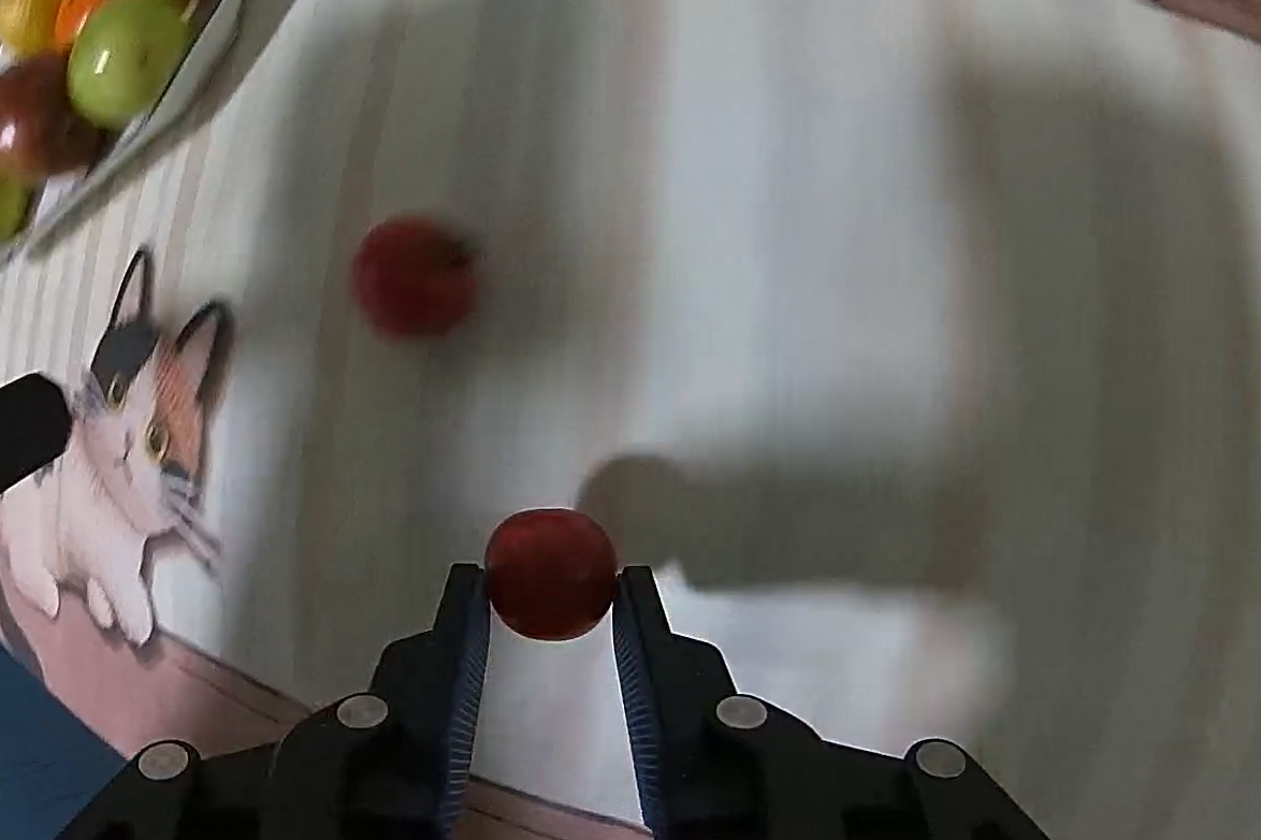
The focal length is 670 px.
### Filling the blank in 'the brown fruit at pixel (30, 130) is to the ___ of the small red fruit at pixel (550, 561)', which word makes it false, right or left?
right

### If the arm on the image's right takes whichever of the two is further right, which does it take, the brown fruit at pixel (30, 130) or the small red fruit at pixel (550, 561)?
the small red fruit

